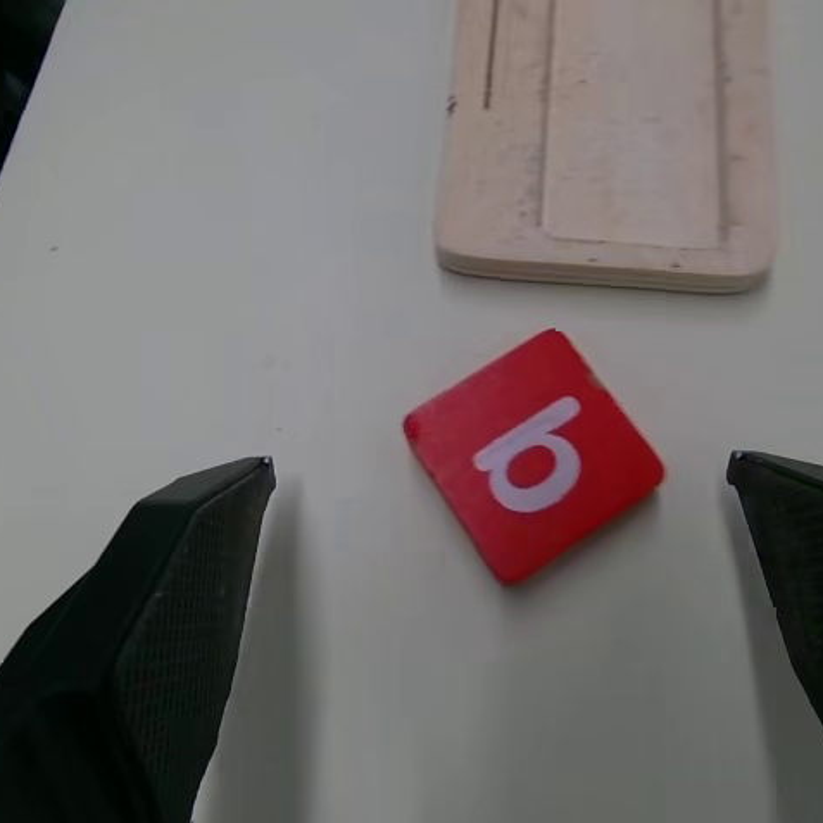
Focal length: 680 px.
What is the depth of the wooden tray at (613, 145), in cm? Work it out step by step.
Real size ≈ 6.0 cm
Edges: (447, 145), (772, 145)
Size in pixels = 772 − 447 = 325 px
Depth = focal length × real size / size in pixels = 680 × 6.0 / 325 = 12.6 cm
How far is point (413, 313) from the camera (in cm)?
12.3
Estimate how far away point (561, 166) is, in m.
0.126
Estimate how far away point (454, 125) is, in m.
0.129
